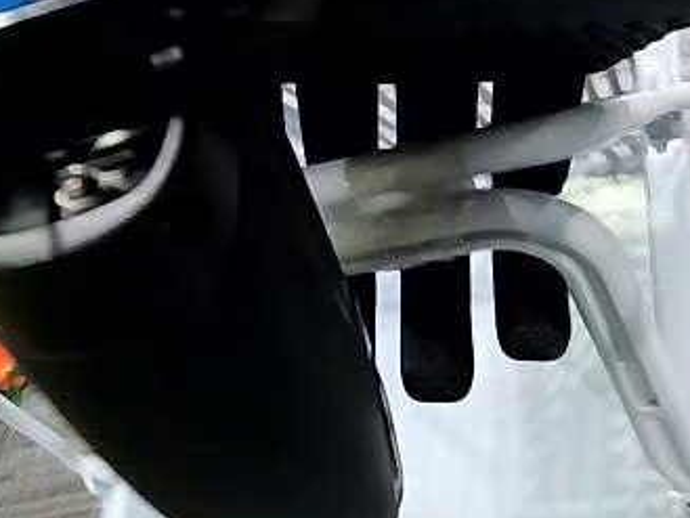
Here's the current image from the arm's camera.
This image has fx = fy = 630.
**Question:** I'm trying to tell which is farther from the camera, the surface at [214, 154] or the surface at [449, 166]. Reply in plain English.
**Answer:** In terms of distance to the camera, between the surface at [214, 154] and the surface at [449, 166] the larger belongs to the surface at [449, 166].

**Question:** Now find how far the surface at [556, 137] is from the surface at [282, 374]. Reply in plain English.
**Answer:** The direct distance between the surface at [282, 374] and the surface at [556, 137] works out to 5.5 cm.

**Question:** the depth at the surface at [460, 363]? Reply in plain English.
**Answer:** From where the picture was taken, the surface at [460, 363] is about 11.2 cm away.

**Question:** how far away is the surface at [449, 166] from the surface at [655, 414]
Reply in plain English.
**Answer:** The segment joining the surface at [655, 414] and the surface at [449, 166] has a length of 7.4 cm.

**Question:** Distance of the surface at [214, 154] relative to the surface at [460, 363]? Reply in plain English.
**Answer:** The surface at [214, 154] lies at a distance from the surface at [460, 363] of about 7.1 cm.

